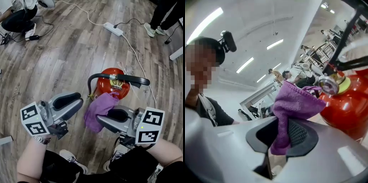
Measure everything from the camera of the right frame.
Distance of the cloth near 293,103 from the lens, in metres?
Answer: The camera is 0.095 m from the cloth near 293,103.
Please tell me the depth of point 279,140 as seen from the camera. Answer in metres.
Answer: Approximately 0.091 m.
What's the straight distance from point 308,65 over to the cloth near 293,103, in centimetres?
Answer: I'd say 120.4 cm.
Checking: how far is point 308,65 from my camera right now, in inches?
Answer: I'd estimate 37.1 in.
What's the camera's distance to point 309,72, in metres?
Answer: Looks like 0.993 m.
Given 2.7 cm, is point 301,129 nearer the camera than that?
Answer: No
